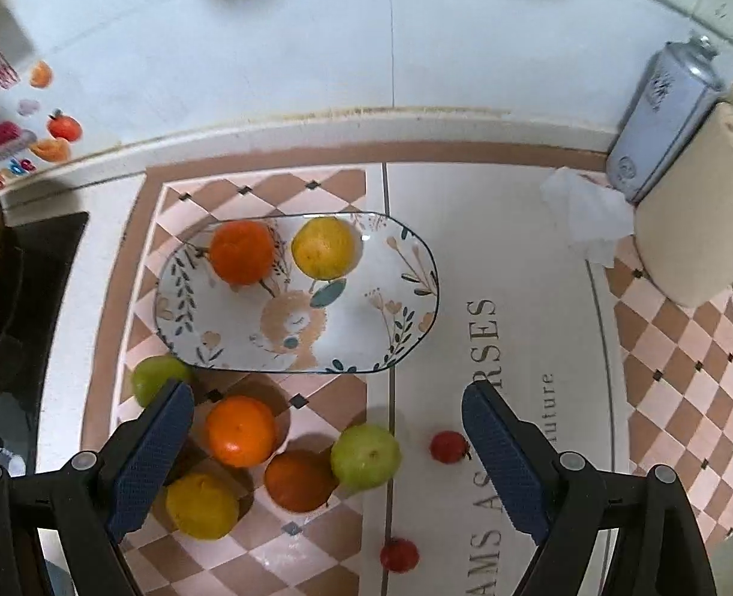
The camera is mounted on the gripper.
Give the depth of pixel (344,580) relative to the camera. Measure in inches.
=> about 10.1 in
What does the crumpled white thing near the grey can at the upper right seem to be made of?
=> Thin paper, like tissue
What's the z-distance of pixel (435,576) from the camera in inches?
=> about 10.0 in
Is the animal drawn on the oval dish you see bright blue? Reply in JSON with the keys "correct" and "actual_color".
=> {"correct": false, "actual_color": "light orange-brown"}
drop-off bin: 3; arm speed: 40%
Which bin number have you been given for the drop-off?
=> The drop-off bin is number 3.
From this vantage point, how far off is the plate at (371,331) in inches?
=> about 13.1 in
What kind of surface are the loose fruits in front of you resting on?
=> They are resting on a flat surface with a brown and pink checkered pattern beside a plain pale panel with printed lettering.
